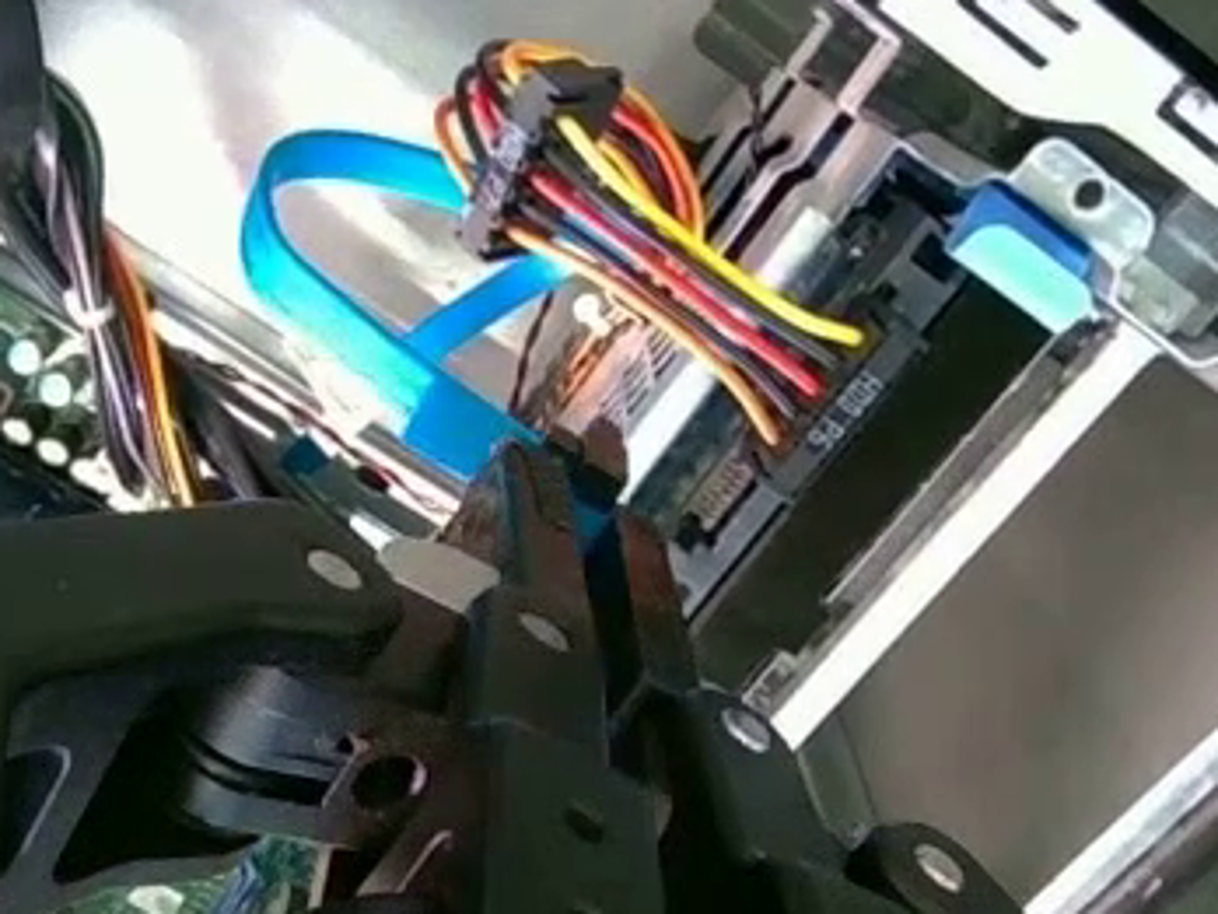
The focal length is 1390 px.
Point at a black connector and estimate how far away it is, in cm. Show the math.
Position in the image: (558, 92)
Edges: (462, 240), (592, 67)
Span in pixels = √((592 − 462)² + (240 − 67)²) = 216 px
True span ≈ 2.5 cm
Depth = focal length × true span / span in pixels = 1390 × 2.5 / 216 = 16.1 cm
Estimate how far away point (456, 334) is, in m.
0.263
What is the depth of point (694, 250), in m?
0.160
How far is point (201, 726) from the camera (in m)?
0.113
